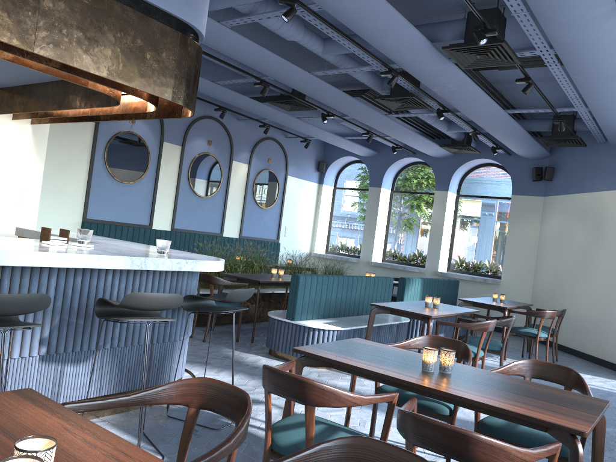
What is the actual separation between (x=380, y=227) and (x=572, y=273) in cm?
439

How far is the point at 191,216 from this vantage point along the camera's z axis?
32.6ft

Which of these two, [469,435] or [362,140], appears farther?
[362,140]

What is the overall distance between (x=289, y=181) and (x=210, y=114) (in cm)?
276

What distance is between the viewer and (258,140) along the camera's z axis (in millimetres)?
11206

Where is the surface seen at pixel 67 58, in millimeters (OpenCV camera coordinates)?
(-1437, -1028, 3181)

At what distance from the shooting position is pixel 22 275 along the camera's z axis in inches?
119

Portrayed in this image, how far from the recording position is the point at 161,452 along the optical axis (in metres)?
3.13

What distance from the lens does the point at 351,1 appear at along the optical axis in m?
4.52

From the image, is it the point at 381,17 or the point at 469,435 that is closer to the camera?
the point at 469,435

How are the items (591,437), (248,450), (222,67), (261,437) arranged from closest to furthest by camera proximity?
1. (248,450)
2. (261,437)
3. (591,437)
4. (222,67)

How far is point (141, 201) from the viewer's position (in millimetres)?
9027

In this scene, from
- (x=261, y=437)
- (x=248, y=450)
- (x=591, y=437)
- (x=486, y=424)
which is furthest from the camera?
(x=591, y=437)

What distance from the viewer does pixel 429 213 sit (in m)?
11.9

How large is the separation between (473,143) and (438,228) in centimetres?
187

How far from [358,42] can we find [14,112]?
3.71 m

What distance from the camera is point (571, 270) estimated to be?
9.00 m

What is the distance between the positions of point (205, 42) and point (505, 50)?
321cm

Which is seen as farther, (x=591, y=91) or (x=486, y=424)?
(x=591, y=91)

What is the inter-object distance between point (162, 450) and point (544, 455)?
217 centimetres

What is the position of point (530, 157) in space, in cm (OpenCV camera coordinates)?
(421, -138, 1009)

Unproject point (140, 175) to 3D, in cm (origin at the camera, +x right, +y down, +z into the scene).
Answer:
(-281, -93, 894)

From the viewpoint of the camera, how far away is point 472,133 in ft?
28.6
